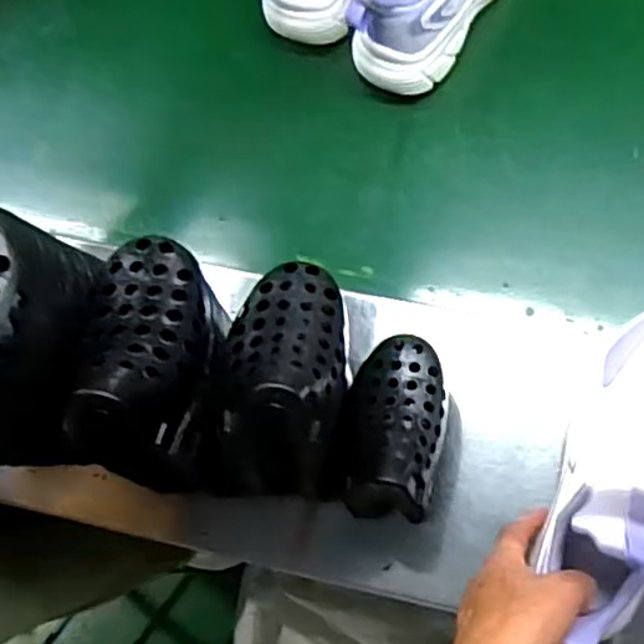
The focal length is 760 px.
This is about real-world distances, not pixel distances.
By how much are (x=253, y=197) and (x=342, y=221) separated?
0.089 meters

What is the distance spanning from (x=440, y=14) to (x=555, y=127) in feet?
0.419

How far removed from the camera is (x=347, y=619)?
1073 mm

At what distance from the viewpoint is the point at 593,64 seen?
657 mm

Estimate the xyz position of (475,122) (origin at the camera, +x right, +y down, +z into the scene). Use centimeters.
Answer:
(13.9, -16.8, 68.2)

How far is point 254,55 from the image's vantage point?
77.2cm

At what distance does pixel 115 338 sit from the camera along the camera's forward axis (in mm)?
485

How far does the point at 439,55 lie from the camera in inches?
26.61

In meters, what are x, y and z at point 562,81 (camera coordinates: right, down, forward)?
(0.210, -0.201, 0.662)

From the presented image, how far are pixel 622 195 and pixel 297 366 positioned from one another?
13.62 inches

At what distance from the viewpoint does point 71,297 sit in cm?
52.2

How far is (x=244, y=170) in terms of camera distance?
73.5cm

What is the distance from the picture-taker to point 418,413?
20.38 inches

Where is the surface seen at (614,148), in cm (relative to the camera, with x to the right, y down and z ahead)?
(25.1, -14.4, 64.0)

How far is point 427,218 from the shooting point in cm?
67.5

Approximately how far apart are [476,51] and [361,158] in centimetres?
13.5
